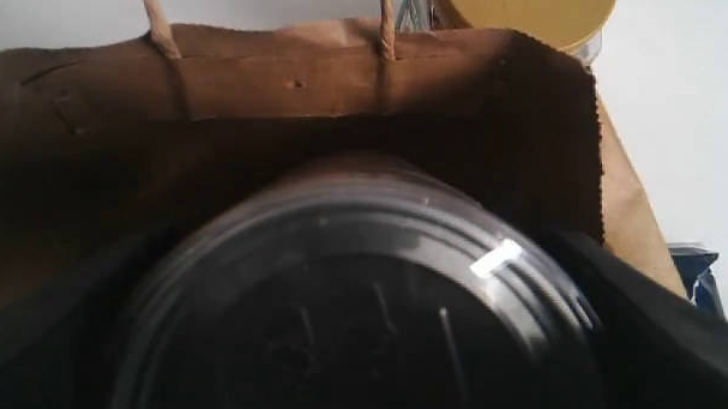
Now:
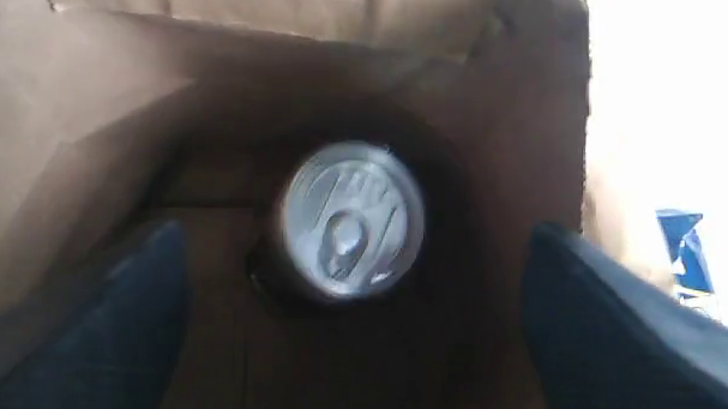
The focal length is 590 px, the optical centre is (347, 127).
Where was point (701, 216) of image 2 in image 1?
[716, 256]
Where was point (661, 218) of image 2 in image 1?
[674, 257]
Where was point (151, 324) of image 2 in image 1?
on the gripper
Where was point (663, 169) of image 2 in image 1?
[678, 211]
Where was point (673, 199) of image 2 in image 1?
[688, 241]
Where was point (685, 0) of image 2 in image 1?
[701, 47]
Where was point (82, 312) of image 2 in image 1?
on the gripper
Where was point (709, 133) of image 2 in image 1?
[724, 177]
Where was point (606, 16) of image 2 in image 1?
[623, 60]
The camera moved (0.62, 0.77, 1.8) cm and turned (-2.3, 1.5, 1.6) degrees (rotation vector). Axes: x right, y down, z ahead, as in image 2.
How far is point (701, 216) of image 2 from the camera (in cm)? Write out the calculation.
Same point in image 1: (716, 256)
Lens distortion: small
Corrected for the turn = (716, 256) rotated by (2.3, -1.5, -1.6) degrees = (695, 220)
Shift in x = 695 − 701 = -6 px, too small to triangulate
Depth ≈ 41.2 cm
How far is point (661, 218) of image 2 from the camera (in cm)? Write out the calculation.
Same point in image 1: (674, 257)
Lens distortion: small
Corrected for the turn = (674, 257) rotated by (2.3, -1.5, -1.6) degrees = (655, 222)
Shift in x = 655 − 661 = -6 px, too small to triangulate
Depth ≈ 40.2 cm
